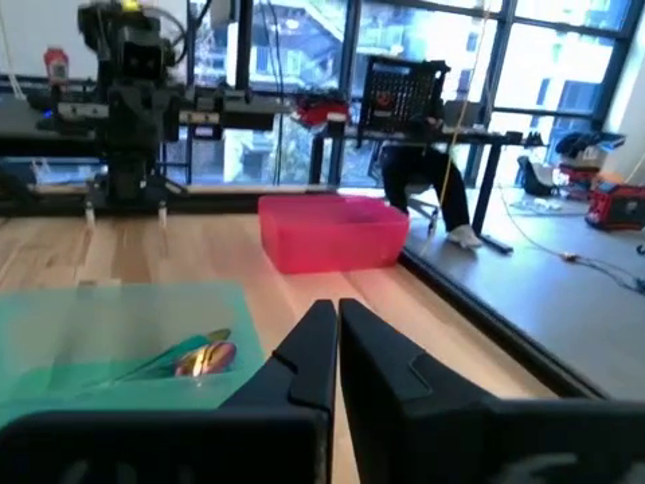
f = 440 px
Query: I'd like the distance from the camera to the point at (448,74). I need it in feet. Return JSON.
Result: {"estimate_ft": 8.0}
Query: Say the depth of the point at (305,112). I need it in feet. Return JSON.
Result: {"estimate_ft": 8.7}
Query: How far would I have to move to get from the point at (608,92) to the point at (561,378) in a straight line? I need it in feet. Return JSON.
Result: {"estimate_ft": 17.3}
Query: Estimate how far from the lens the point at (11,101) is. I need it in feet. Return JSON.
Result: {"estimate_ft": 3.9}
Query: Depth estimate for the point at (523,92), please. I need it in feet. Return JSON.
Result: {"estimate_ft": 14.0}
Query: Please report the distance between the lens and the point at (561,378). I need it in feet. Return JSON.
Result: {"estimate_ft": 1.3}
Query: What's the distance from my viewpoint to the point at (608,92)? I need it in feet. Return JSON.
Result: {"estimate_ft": 15.1}
